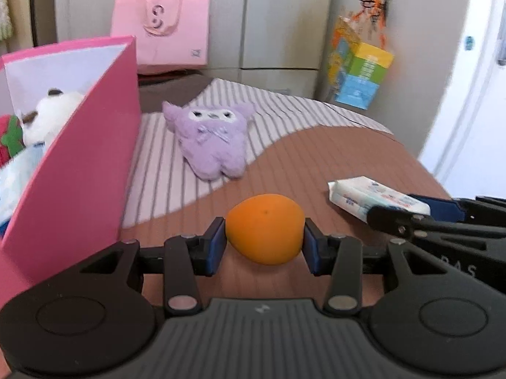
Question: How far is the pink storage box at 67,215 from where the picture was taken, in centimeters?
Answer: About 9.8 cm.

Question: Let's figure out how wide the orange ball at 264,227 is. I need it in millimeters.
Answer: Looks like 40 mm.

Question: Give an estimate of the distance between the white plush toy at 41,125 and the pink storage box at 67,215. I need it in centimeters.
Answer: 15.6 cm

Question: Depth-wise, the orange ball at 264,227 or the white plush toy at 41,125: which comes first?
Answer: The orange ball is closer to the camera.

